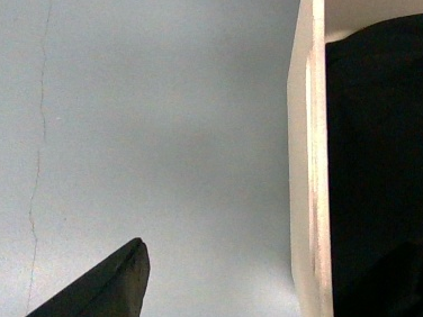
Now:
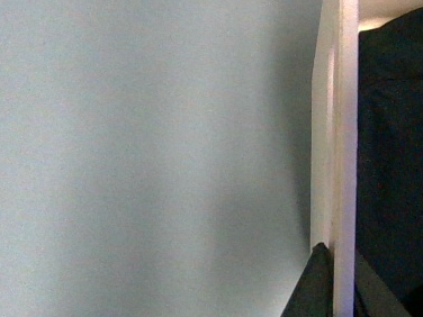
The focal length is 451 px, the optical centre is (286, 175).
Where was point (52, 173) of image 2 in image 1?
[3, 122]
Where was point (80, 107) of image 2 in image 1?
[31, 50]
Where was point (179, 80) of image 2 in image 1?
[139, 22]
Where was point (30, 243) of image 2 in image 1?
out of view
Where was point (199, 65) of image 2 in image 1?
[161, 7]
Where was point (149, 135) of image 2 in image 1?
[108, 81]
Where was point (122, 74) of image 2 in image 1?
[76, 15]
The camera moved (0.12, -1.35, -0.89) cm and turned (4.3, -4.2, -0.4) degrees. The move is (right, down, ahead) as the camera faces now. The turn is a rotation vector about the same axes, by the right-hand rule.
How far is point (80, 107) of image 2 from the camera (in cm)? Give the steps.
Match in image 1: (31, 50)
Lens distortion: small
With the camera's turn undone = (31, 50) rotated by (-4.3, 4.2, 0.4) degrees = (78, 88)
Parallax in y = 88 - 107 = -19 px
Pixels from centre = 88 - 175 = -87 px
Depth = (focal length * move down - pixels from centre * move ahead) / parallax = (451 * (-1.35) - (-87) * (-0.89)) / (-19) = (-608.85 - 77.43) / (-19) = -686.28 / (-19) = 36.1 cm
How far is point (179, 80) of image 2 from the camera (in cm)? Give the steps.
Match in image 1: (139, 22)
Lens distortion: small
With the camera's turn undone = (139, 22) rotated by (-4.3, 4.2, 0.4) degrees = (178, 61)
Parallax in y = 61 - 80 = -19 px
Pixels from centre = 61 - 175 = -114 px
Depth = (focal length * move down - pixels from centre * move ahead) / parallax = (451 * (-1.35) - (-114) * (-0.89)) / (-19) = (-608.85 - 101.46) / (-19) = -710.31 / (-19) = 37.4 cm
